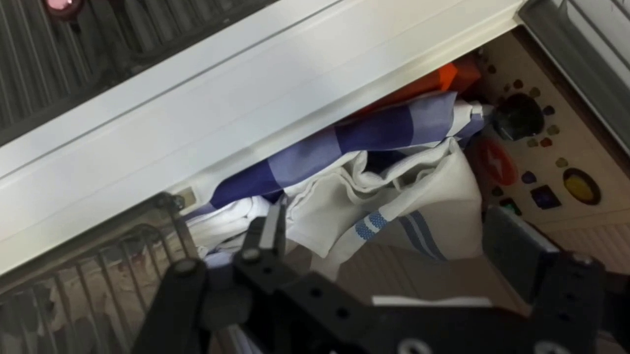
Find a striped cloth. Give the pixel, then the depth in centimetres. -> column 432, row 196, 25.2 centimetres
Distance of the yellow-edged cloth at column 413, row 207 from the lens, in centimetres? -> not in the image
